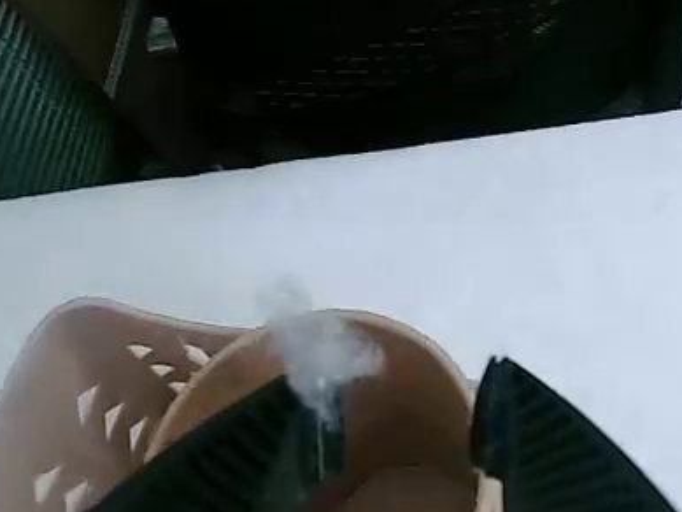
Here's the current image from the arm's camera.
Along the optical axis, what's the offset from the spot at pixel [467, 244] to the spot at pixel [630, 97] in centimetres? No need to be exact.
27 centimeters
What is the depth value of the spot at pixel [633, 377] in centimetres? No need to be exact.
33 centimeters
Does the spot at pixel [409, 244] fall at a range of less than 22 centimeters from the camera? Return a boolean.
false
